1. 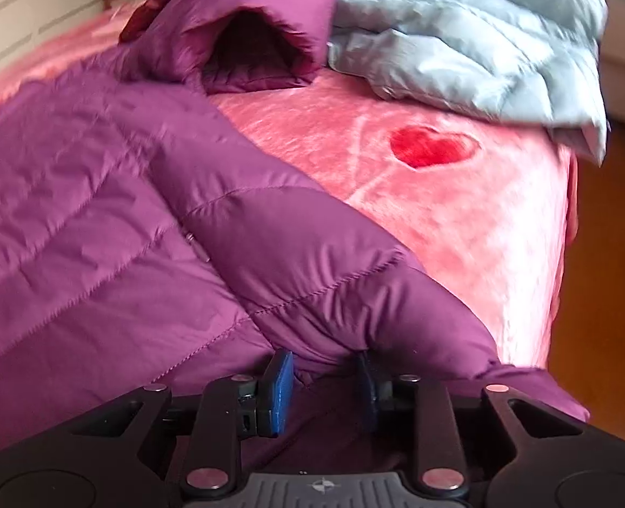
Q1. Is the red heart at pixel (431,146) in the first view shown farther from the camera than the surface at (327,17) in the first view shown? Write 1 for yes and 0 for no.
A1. 0

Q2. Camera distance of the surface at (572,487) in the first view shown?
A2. 4.6cm

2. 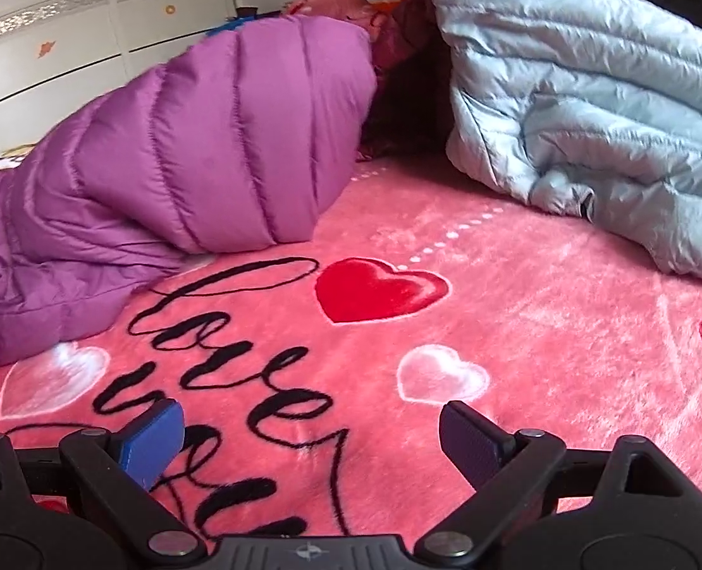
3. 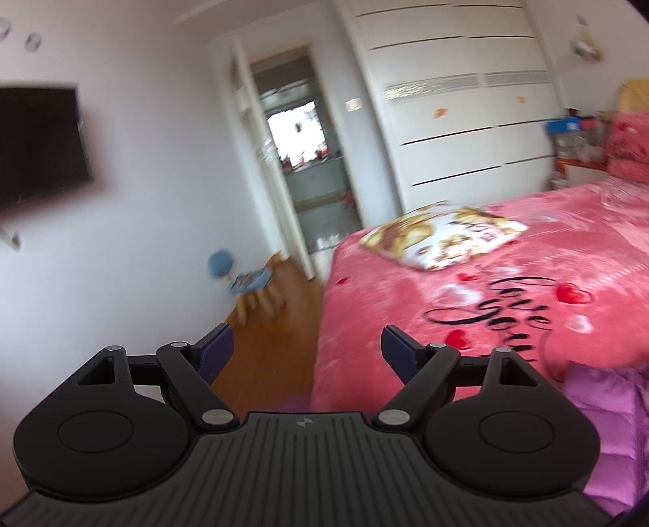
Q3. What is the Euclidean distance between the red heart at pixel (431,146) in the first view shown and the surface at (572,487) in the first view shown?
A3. 24.7cm

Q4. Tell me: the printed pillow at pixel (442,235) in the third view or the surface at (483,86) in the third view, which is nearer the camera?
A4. The printed pillow at pixel (442,235) in the third view

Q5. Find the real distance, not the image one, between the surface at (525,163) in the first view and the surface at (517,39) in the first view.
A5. 13.8cm

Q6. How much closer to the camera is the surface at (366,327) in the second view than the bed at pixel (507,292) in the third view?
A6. 29.1cm

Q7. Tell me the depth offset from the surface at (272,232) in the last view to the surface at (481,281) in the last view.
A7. -206.6cm

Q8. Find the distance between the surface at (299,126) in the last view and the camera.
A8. 253.8cm

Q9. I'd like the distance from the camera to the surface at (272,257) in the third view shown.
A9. 268.0cm

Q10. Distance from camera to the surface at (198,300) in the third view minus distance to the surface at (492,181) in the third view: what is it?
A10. -36.1cm

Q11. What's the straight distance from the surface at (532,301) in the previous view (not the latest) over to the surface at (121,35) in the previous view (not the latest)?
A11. 244.4cm

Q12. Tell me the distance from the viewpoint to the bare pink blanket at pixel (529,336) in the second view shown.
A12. 20.0cm

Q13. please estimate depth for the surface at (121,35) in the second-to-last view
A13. 191.5cm

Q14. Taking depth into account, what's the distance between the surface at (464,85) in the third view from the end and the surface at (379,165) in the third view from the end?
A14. 9.6cm

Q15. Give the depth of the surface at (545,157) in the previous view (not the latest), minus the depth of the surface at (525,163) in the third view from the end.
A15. 7.0cm

